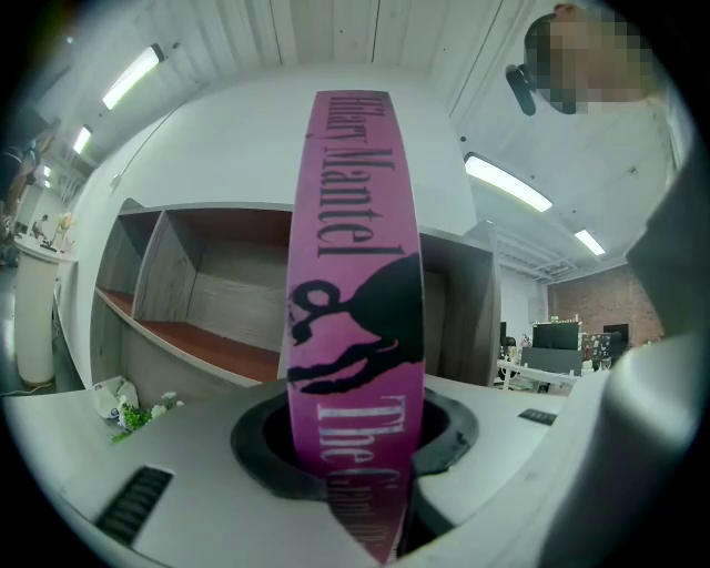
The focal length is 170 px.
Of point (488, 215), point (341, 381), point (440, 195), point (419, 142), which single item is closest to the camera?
point (341, 381)

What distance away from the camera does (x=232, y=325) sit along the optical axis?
0.288 metres

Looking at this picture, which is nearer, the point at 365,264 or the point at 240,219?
the point at 365,264

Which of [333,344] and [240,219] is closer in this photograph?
[333,344]

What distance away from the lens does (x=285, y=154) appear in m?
0.396

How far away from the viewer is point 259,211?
200mm

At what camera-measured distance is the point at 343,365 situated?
0.205 ft

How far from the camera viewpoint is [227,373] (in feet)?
0.500

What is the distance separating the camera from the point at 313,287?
0.067 m

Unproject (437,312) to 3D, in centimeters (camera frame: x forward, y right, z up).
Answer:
(31.2, 16.3, -5.6)

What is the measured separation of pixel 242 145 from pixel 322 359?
72.0 centimetres

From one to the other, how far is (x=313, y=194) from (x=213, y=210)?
9.92 inches

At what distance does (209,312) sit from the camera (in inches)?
11.40

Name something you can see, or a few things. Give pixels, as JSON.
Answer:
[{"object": "shelf", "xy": [190, 301]}]

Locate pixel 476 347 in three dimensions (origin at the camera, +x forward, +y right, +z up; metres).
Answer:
(0.205, 0.175, -0.093)

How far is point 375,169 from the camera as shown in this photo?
0.072 metres

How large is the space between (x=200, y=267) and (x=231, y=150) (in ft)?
1.458

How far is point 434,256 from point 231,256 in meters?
0.403
